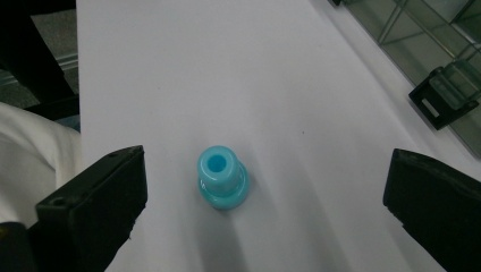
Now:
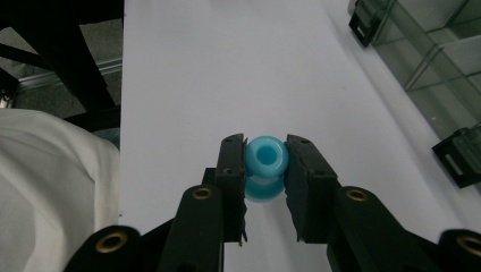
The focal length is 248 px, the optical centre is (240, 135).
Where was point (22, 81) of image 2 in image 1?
out of view
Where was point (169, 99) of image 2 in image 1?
[135, 64]
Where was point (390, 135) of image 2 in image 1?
[368, 87]
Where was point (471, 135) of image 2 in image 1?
[447, 72]
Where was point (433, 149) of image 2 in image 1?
[410, 95]
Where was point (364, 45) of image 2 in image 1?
[336, 3]
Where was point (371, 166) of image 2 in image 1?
[352, 116]
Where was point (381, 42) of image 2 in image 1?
[352, 1]
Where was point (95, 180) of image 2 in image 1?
[56, 167]
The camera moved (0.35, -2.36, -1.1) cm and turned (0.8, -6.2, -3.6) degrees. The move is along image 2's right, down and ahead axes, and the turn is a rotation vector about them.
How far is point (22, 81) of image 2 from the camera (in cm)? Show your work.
Match in image 1: out of view, so can't triangulate
Estimated depth ~ 118.7 cm
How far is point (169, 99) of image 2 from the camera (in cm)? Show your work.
Match in image 1: (135, 64)
Lens distortion: small
Corrected for the turn = (135, 64) rotated by (-0.8, 6.2, 3.6) degrees = (170, 65)
Disparity in y = 65 - 99 = -34 px
Pixels from centre = 65 - 135 = -70 px
Depth = (focal length * move down - pixels from centre * move ahead) / disparity = (248 * (-2.36) - (-70) * (-1.1)) / (-34) = (-585.28 - 77) / (-34) = -662.28 / (-34) = 19.5 cm
